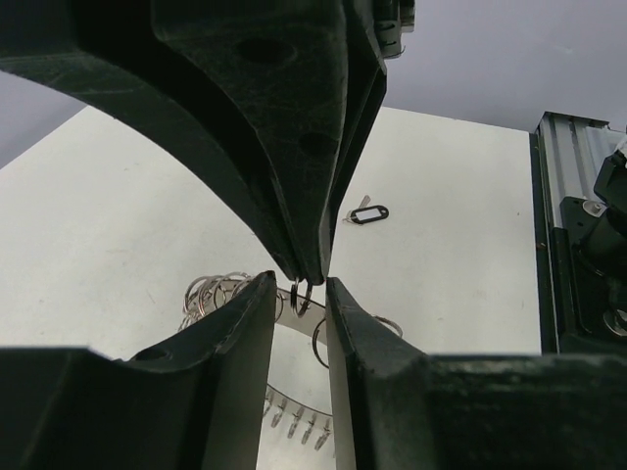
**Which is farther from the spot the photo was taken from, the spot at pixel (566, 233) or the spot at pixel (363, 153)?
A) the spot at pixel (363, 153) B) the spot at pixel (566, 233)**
A

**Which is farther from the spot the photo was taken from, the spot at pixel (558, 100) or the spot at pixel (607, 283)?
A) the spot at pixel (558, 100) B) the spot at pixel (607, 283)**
A

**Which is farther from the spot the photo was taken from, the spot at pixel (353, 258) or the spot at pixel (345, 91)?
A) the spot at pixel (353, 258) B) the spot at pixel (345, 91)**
A

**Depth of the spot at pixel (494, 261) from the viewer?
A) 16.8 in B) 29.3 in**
A

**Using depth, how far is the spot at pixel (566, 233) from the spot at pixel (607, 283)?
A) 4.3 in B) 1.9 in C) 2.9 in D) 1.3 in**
C

